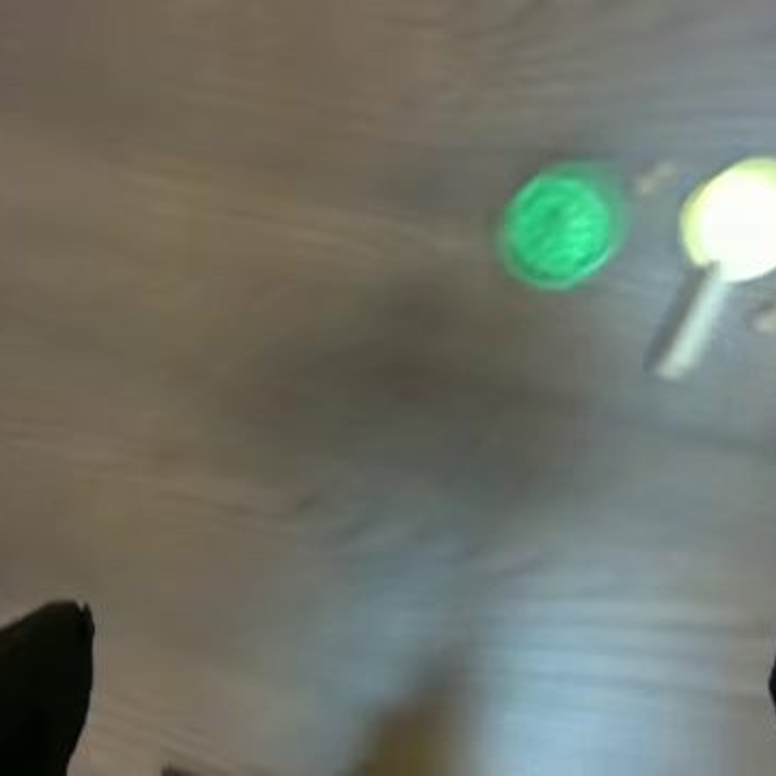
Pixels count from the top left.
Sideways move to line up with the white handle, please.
0.118 m right
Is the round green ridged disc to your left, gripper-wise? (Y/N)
N
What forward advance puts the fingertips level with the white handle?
Around 0.238 m
